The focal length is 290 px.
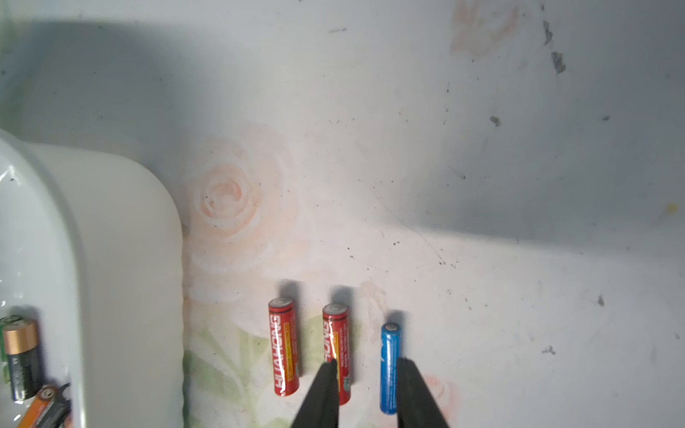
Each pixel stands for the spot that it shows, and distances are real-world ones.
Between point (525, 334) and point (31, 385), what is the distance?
0.32m

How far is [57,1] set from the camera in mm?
169

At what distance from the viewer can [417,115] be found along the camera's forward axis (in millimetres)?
135

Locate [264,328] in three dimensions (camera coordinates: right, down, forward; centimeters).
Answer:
(-4.5, 6.2, 17.2)

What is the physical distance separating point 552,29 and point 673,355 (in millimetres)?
149

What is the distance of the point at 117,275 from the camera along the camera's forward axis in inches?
5.01

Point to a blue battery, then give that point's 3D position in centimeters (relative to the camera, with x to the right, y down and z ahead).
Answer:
(388, 367), at (2.4, 7.3, 14.9)

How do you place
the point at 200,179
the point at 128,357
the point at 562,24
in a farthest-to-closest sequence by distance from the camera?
the point at 200,179 → the point at 128,357 → the point at 562,24

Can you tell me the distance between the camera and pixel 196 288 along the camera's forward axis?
0.587ft

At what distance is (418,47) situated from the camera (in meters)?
0.13

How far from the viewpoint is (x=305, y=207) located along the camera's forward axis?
0.508ft

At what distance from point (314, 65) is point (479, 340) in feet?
0.51

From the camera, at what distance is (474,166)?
13.3cm

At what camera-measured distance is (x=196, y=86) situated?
0.16 metres

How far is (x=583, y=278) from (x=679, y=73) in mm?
88

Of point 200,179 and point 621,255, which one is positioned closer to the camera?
point 621,255

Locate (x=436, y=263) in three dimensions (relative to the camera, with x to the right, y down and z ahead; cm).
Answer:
(4.8, 2.3, 14.4)

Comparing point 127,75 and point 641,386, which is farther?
point 127,75
